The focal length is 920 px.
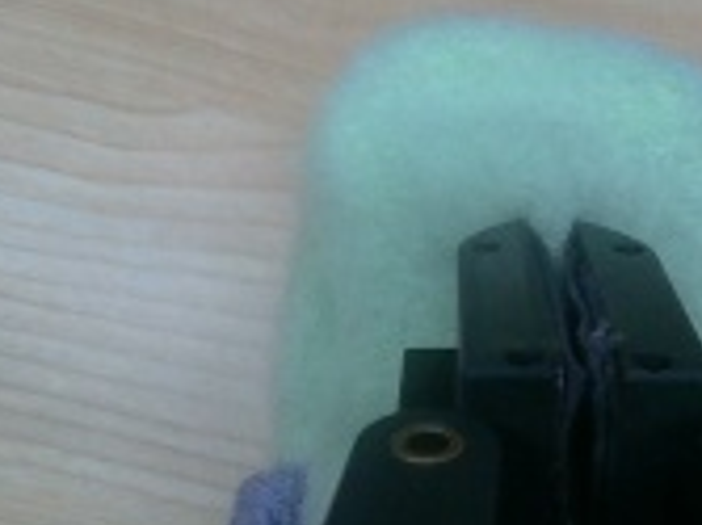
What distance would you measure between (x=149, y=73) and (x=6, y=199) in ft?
0.134

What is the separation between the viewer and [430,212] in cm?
9.6

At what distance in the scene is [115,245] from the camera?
7.20 inches

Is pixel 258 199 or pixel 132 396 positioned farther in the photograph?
pixel 258 199

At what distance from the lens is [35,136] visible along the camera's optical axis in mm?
198

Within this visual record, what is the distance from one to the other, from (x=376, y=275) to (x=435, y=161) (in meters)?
0.014

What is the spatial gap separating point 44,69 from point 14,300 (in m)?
0.058

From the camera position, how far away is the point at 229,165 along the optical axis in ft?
0.628

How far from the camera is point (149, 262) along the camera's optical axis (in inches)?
7.09

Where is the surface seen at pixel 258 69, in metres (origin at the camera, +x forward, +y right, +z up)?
(0.205, -0.020, 0.043)

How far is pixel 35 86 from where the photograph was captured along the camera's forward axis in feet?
0.675

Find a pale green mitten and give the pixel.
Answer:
(527, 144)

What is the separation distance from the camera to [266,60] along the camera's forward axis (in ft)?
0.676

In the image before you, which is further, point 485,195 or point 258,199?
point 258,199

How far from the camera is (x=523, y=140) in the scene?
93mm

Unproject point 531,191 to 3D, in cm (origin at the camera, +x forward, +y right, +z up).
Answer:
(9.2, 1.9, 0.7)

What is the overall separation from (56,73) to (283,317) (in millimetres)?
82
